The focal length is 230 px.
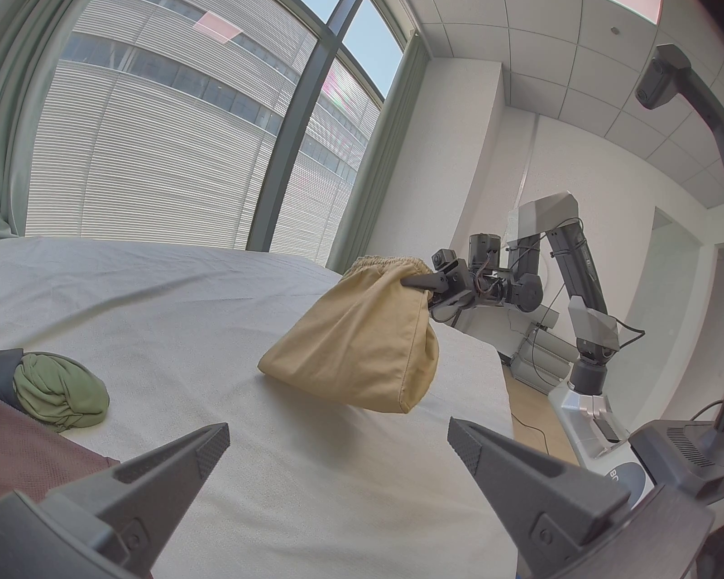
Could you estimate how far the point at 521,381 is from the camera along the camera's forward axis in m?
2.053

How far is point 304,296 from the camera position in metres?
0.819

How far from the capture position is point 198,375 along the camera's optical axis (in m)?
0.281

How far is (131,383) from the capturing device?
205mm

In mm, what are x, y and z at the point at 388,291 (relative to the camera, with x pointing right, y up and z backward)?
(37, -2, -321)

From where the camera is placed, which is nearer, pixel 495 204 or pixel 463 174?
pixel 463 174

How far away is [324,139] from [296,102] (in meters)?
0.356

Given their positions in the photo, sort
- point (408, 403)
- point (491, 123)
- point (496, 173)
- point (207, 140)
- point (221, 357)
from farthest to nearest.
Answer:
point (496, 173) > point (491, 123) > point (207, 140) > point (221, 357) > point (408, 403)

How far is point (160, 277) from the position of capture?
515 millimetres

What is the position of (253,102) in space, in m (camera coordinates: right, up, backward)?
(-0.596, 1.114, -1.078)

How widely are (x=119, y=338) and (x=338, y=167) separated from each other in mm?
1926

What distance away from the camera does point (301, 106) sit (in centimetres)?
127.4

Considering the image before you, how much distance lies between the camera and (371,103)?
1887 millimetres

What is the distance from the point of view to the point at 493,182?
2441mm

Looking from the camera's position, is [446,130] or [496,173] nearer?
[446,130]

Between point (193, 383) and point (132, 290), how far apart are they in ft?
1.116

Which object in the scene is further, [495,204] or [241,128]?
[495,204]

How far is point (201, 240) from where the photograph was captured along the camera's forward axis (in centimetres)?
117.3

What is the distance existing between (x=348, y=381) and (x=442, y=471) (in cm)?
21.7

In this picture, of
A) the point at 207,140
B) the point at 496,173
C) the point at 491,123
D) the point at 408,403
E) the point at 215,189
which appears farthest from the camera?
the point at 496,173

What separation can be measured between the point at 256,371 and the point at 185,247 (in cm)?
93.7

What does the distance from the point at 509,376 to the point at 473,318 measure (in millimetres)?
766

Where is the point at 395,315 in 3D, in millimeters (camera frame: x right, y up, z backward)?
(42, -33, -295)
